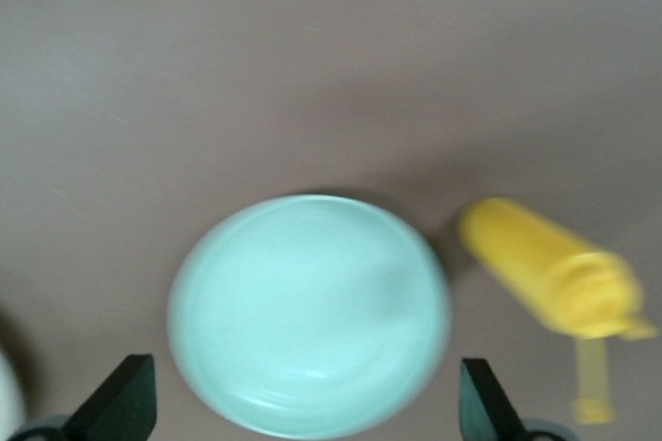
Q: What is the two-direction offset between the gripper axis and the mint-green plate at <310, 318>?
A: Move the gripper 1.6 cm to the left and 7.6 cm down.
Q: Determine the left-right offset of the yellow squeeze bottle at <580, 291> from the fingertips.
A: 13.2 cm to the right.
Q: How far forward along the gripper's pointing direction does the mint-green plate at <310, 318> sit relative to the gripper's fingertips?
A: Roughly 23.7 cm.
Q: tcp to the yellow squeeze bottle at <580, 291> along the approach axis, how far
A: I'd say 10.0 cm.
